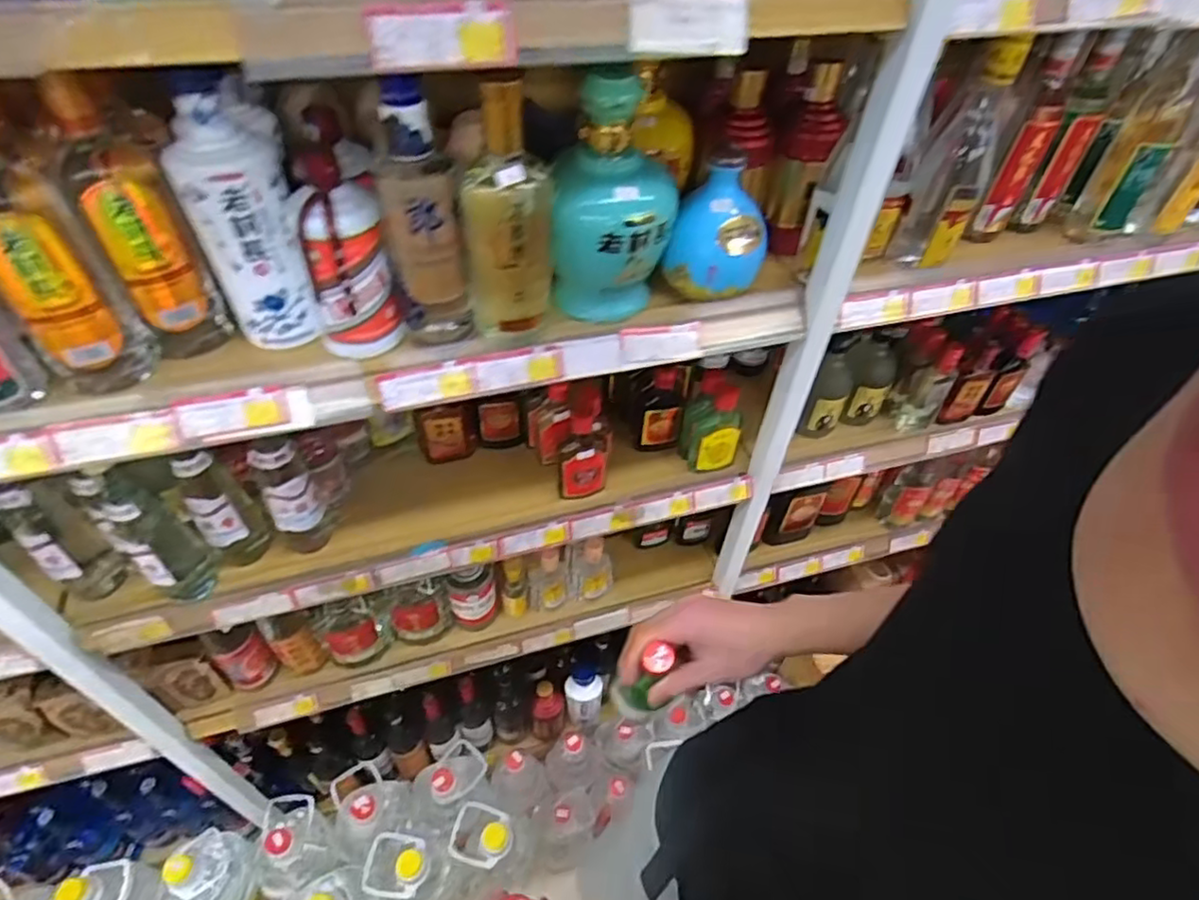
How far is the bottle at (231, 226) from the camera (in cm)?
57.6
